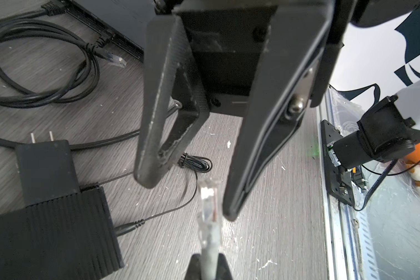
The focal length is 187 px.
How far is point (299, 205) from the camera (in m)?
0.316
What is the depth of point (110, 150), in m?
0.207
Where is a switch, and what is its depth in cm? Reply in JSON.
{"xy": [19, 245], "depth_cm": 12.6}
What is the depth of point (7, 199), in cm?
15.2
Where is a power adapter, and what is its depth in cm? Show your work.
Pixel: (45, 170)
Endpoints: (41, 141), (53, 198)
Span in pixels = sqrt((53 - 41)^2 + (198 - 141)^2) = 58 px
True span: about 4.8 cm
Distance from the camera = focal length * true span / span in pixels = 187 * 4.8 / 58 = 15.5 cm
